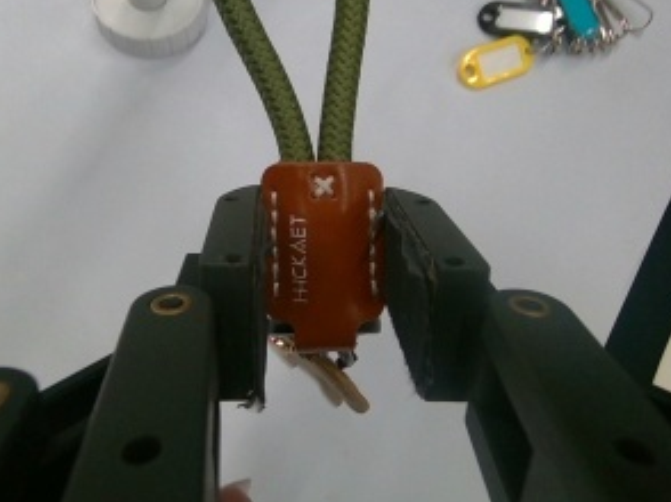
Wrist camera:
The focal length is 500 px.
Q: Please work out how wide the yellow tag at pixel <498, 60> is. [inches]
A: 0.8 inches
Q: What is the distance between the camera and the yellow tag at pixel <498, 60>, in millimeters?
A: 275 millimeters
